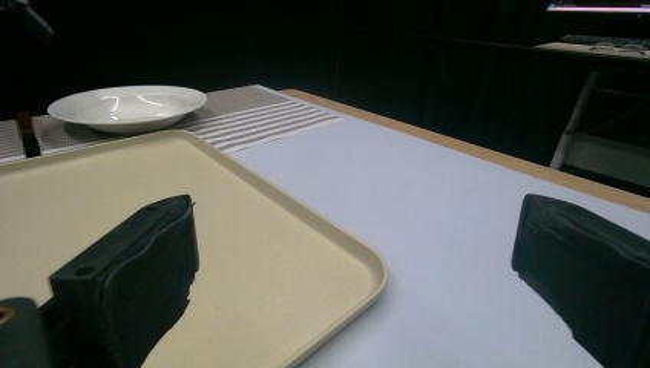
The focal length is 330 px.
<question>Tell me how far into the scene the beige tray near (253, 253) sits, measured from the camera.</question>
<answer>Its depth is about 260 mm.</answer>
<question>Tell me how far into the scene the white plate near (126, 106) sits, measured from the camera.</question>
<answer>Its depth is about 550 mm.</answer>
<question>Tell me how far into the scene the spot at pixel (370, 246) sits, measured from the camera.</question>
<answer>Its depth is about 254 mm.</answer>
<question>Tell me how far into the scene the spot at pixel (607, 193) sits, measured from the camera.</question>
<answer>Its depth is about 396 mm.</answer>
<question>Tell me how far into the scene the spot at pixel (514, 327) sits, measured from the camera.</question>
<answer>Its depth is about 214 mm.</answer>
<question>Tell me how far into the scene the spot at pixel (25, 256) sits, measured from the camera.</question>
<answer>Its depth is about 247 mm.</answer>
